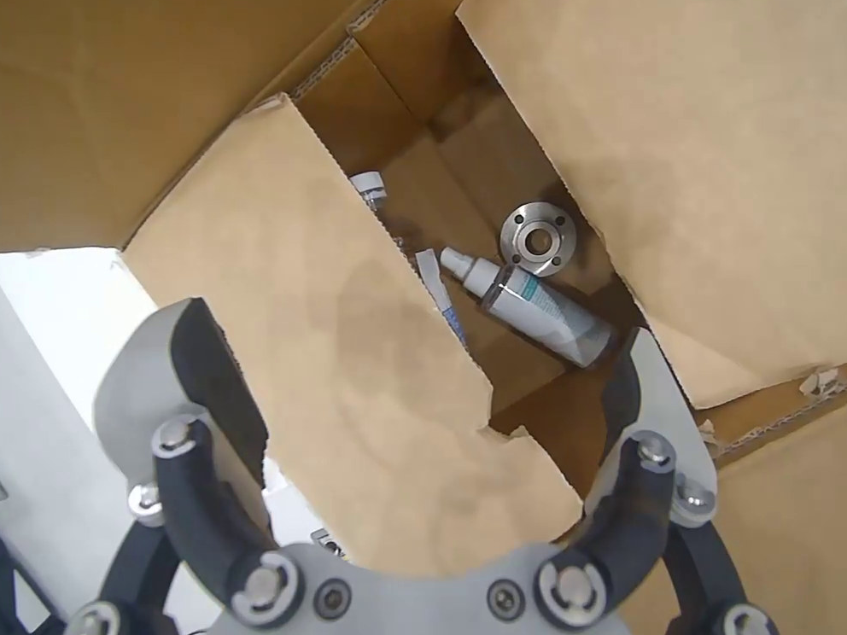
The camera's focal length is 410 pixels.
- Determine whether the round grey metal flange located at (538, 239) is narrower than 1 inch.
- no
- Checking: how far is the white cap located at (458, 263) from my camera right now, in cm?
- 30.2 centimetres from the camera.
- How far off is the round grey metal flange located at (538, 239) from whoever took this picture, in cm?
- Depth: 29.3 centimetres.
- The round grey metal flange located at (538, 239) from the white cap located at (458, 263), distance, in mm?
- 59 millimetres
